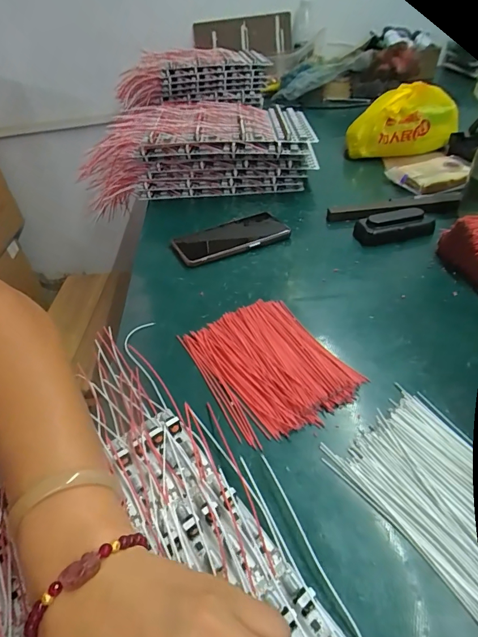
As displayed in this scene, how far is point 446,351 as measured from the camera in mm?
379

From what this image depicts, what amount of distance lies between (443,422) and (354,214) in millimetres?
363

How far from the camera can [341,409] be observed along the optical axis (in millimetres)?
333

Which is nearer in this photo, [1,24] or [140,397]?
[140,397]

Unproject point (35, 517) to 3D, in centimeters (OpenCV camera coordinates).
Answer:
(-10.7, 10.4, 20.1)

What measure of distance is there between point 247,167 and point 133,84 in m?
0.637

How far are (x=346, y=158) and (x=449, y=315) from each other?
0.460 metres

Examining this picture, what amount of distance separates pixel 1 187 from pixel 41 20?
561mm

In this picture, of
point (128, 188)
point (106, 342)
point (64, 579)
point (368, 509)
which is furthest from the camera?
point (128, 188)

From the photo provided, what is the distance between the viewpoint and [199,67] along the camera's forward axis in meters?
1.026

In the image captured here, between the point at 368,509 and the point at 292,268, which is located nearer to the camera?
the point at 368,509

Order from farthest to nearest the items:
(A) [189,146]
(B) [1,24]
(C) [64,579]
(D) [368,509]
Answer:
(B) [1,24], (A) [189,146], (D) [368,509], (C) [64,579]

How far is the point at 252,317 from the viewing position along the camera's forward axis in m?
0.417

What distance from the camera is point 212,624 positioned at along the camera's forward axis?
0.521 ft

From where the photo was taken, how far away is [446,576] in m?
0.236

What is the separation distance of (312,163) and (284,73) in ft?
2.090

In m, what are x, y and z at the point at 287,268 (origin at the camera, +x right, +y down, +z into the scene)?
(0.064, -0.065, 0.505)

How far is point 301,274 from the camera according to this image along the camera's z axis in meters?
0.491

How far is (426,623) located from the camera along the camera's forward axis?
218 mm

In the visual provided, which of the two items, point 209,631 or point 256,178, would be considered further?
point 256,178

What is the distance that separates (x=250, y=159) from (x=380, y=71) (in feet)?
1.845

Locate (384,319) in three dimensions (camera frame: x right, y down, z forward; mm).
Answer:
(160, 2, 422)

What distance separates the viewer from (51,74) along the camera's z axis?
3.708ft
